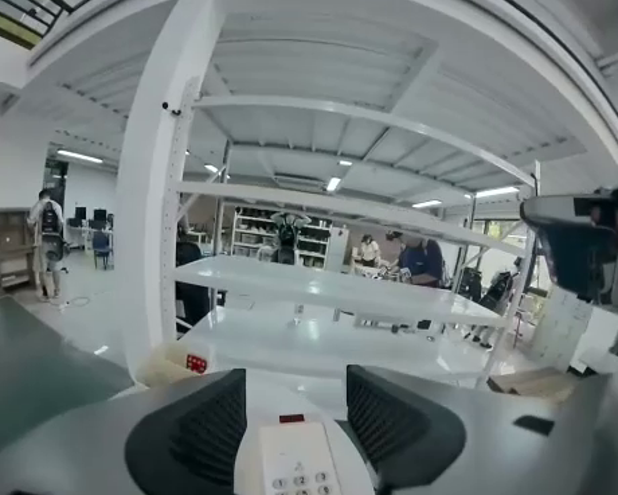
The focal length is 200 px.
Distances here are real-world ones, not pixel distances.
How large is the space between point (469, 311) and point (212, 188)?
4.968ft

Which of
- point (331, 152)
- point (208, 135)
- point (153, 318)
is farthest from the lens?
point (208, 135)

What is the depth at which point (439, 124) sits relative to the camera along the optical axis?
215.2 centimetres

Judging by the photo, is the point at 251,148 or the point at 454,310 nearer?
the point at 454,310

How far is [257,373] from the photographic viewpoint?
0.84 m

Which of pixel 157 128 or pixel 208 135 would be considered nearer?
pixel 157 128

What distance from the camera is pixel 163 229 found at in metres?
0.86

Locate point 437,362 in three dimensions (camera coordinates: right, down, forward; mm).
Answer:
(823, 702, 1037)

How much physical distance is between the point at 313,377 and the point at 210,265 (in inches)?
33.78

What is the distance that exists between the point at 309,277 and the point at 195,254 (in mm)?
859

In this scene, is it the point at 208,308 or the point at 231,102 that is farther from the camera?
the point at 208,308

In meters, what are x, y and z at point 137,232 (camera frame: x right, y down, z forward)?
(-0.762, -0.089, 0.742)

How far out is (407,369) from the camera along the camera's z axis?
96.1 cm

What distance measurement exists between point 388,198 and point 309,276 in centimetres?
521.1

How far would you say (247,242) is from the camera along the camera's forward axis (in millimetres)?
6217

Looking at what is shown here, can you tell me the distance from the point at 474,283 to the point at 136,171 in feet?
16.22

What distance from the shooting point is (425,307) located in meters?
0.96

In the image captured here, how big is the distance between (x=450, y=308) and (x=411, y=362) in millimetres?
397

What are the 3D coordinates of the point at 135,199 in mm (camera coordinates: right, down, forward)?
(-767, -235, 728)

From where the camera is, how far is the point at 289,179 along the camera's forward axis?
563.9cm

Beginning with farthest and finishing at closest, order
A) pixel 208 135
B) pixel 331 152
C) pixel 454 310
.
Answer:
pixel 208 135 > pixel 331 152 > pixel 454 310

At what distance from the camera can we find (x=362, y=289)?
1128 mm

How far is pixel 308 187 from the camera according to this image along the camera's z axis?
5.84 metres
